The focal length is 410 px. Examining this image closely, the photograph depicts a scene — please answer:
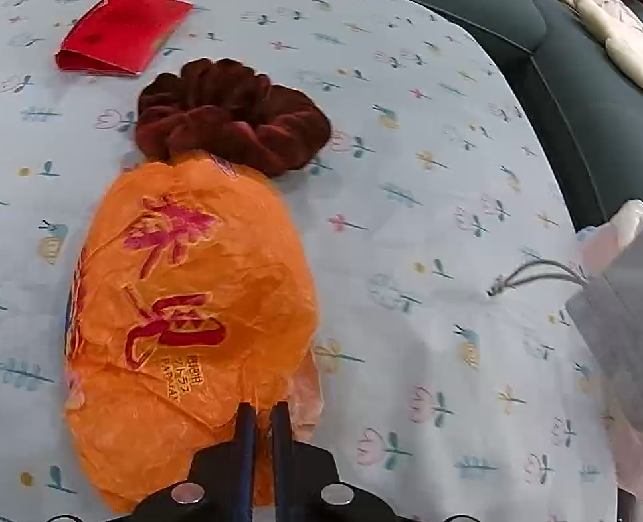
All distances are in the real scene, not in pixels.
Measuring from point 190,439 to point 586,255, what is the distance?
289 millimetres

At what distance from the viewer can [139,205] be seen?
4.96 inches

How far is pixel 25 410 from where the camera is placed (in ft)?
0.370

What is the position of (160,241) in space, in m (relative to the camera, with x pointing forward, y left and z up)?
(0.119, 0.049, 0.007)

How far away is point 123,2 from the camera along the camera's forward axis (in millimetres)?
210

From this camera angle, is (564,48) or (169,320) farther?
(564,48)

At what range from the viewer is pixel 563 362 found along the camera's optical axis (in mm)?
208

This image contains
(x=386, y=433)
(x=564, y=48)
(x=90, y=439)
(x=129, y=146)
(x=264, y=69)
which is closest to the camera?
(x=90, y=439)

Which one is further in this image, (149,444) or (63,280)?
(63,280)

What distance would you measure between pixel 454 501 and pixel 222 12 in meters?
0.324

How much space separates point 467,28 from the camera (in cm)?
73.0

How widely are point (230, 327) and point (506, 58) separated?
95.4 cm

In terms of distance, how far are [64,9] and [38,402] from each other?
270 millimetres

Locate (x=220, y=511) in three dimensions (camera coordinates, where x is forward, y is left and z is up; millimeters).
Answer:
(68, 19, -50)

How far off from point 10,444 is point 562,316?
0.291 m

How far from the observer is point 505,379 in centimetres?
18.7

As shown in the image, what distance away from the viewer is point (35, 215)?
0.480 ft

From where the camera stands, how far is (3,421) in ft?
0.352

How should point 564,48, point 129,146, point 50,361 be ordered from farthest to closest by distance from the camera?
1. point 564,48
2. point 129,146
3. point 50,361

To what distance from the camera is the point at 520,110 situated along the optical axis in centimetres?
31.8

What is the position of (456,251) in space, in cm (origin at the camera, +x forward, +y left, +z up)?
(21.0, -7.2, 0.6)

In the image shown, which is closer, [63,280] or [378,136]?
[63,280]

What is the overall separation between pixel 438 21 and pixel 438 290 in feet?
1.005
